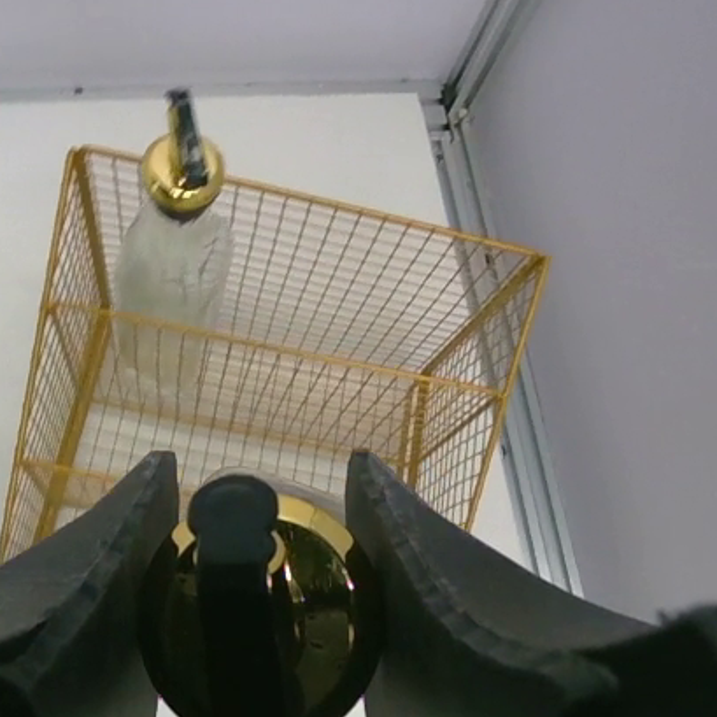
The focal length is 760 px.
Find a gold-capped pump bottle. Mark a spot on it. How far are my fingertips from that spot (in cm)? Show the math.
Where the fingertips would meet: pixel (262, 465), depth ≈ 14.9 cm
Gold-capped pump bottle: pixel (172, 263), depth ≈ 36.3 cm
Forward = object depth − fingertip depth = 36.3 − 14.9 = 21.4 cm
Right of the fingertips ≈ -4.5 cm
Down from the fingertips ≈ -7.1 cm
Straight-line distance = √(forward² + right² + down²) = √(21.4² + (-4.5)² + (-7.1)²) = 23.0 cm
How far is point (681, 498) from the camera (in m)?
0.520
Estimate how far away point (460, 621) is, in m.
0.069
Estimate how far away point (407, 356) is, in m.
0.630
